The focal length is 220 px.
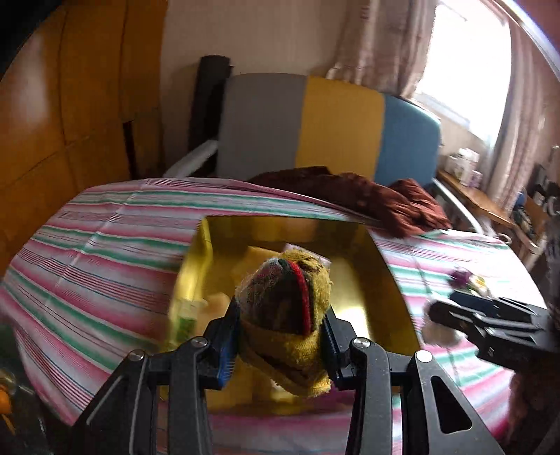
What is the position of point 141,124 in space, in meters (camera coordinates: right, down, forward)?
(-0.768, -0.681, 0.886)

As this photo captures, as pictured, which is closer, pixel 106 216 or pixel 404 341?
pixel 404 341

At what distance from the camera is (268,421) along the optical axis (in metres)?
0.165

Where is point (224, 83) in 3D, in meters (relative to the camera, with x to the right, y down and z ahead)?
(-0.262, -0.784, 0.802)

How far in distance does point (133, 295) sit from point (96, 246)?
18.2 centimetres

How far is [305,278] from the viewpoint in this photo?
9.0 centimetres

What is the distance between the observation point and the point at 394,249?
0.397 metres

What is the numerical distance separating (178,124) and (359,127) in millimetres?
1072

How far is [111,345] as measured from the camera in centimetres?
19.6

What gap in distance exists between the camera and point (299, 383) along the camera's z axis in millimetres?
85

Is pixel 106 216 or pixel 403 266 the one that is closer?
pixel 403 266

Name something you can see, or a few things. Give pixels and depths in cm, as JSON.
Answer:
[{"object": "gold tray", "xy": [381, 280], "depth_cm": 29.2}, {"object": "yellow knitted toy", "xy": [290, 315], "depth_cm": 8.8}]

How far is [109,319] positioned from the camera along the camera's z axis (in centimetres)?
22.3

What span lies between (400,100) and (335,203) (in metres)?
0.825

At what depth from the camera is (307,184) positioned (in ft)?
1.887

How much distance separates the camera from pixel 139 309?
0.248m

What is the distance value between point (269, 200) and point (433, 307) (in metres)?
0.406

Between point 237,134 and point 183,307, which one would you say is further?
point 237,134
